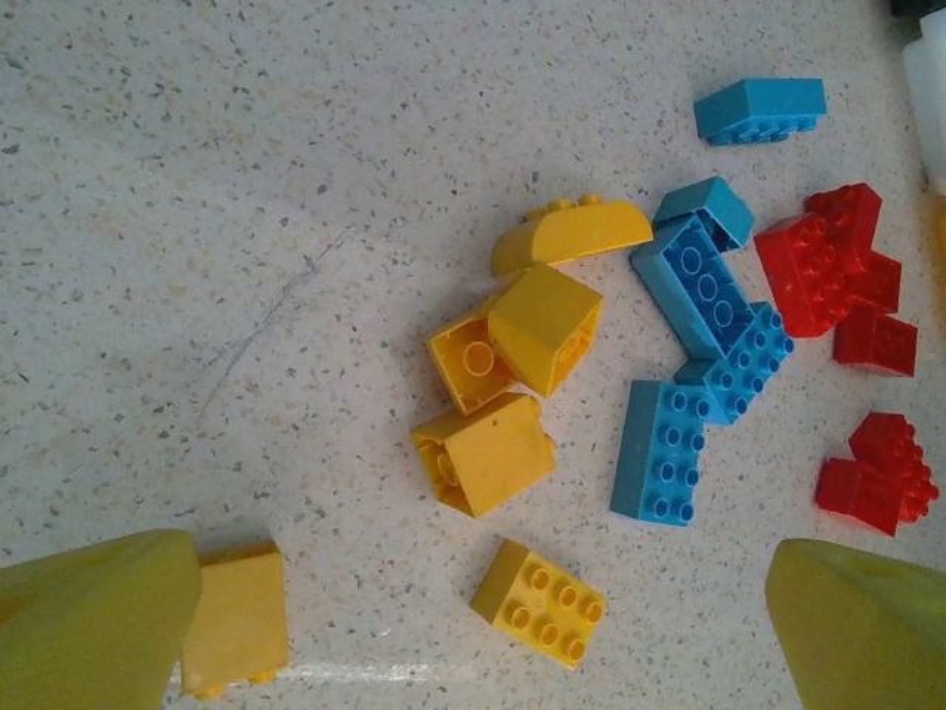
Which direction would be a mistaken instruction for sliding from the studded yellow brick at column 238, row 639 over to the yellow lego at column 526, row 598 in this image, left or right? -> Left
Scanning the image from right to left, is the studded yellow brick at column 238, row 639 passed before the yellow lego at column 526, row 598? -> No
